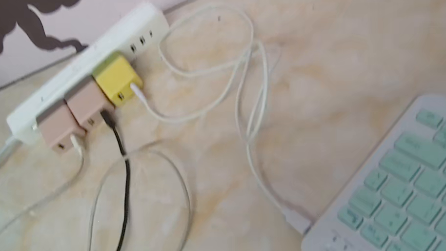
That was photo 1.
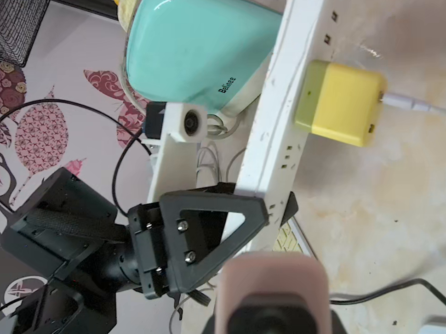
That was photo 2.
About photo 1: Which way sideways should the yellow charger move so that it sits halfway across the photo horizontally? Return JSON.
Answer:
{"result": "right"}
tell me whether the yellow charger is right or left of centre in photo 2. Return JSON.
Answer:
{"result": "right"}
